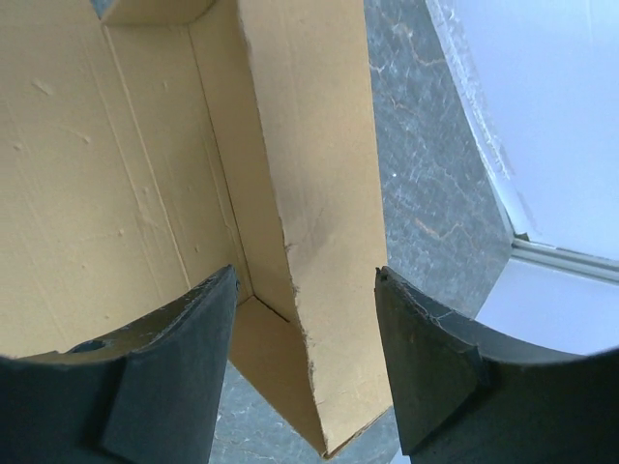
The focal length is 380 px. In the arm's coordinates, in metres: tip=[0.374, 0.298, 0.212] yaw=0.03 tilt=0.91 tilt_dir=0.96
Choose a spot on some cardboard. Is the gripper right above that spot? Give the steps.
Cardboard: pixel (186, 139)
Where the gripper would land: (154, 214)
Offset right in the picture ≈ 0.029 m
Offset up in the picture ≈ 0.059 m
Picture right, in the arm's axes = (cos(yaw), sin(yaw)) = (cos(0.03), sin(0.03)) = (1.000, 0.030)
Picture up, in the arm's axes = (-sin(yaw), cos(yaw)) = (-0.030, 1.000)
Move = offset right * picture right + offset up * picture up = 0.029 * (1.000, 0.030) + 0.059 * (-0.030, 1.000) = (0.027, 0.060) m
Target = tip + move = (0.374, 0.298) + (0.027, 0.060) = (0.401, 0.358) m
Length of the move = sqrt(0.027^2 + 0.060^2) = 0.066 m
Lined up (within 0.02 m)? 0.066 >= 0.02, so no
